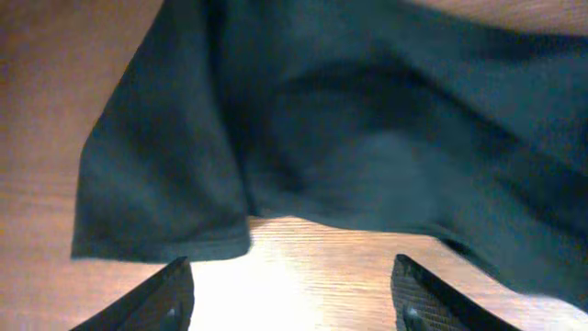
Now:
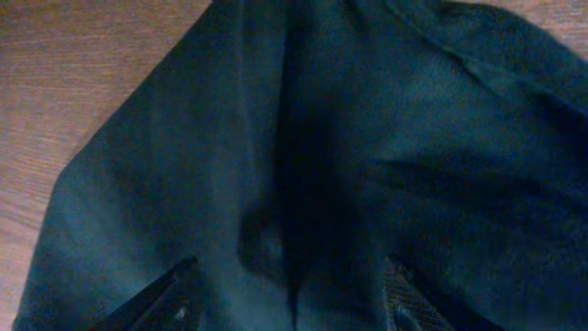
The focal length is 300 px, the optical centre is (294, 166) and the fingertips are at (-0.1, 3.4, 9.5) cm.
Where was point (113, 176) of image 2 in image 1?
[120, 129]
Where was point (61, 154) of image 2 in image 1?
[82, 135]
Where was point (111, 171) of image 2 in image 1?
[119, 127]
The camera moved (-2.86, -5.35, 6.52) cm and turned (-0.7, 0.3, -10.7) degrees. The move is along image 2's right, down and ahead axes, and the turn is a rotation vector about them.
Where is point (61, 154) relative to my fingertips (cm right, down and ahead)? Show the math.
Same point in image 1: (82, 135)
Lens distortion: small
With the camera's turn undone = (82, 135) rotated by (0.7, -0.3, 10.7) degrees = (89, 92)
Shift in y = 92 − 154 = -62 px
Pixels from centre = 92 − 166 = -74 px
Depth = (focal length × move down − pixels from centre × move ahead) ÷ shift = (300 × (-5.35) − (-74) × 6.52) ÷ (-62) = (-1605 − (-482.48)) ÷ (-62) = -1122.52 ÷ (-62) = 18.1 cm
Right of the camera ≈ -14.3 cm
Down from the camera ≈ -0.7 cm
Offset = (right, down, depth) − fingertips = (-14.3, -0.7, 18.1) − (-0.1, 3.4, 9.5) = (-14.2, -4.1, 8.6) cm
Between the fingers? no
